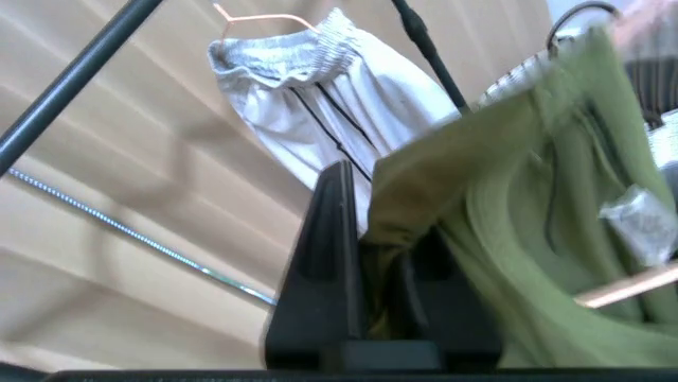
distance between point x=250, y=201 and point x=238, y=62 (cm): 34
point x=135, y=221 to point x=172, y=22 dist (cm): 35
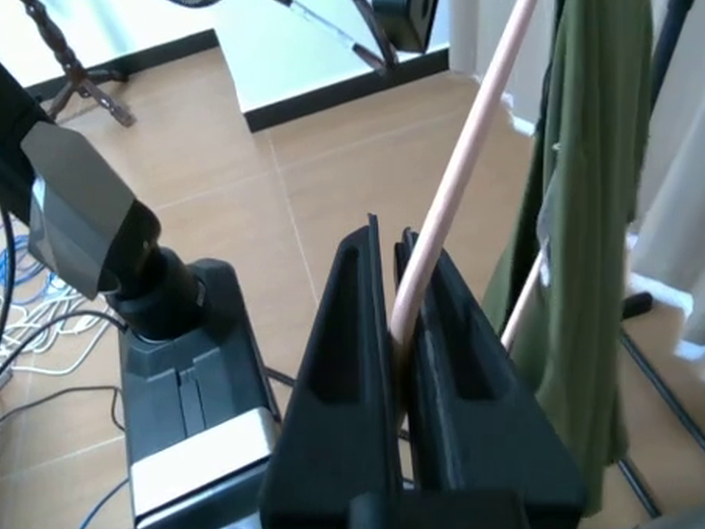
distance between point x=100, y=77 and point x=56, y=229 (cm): 246
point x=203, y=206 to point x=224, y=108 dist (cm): 56
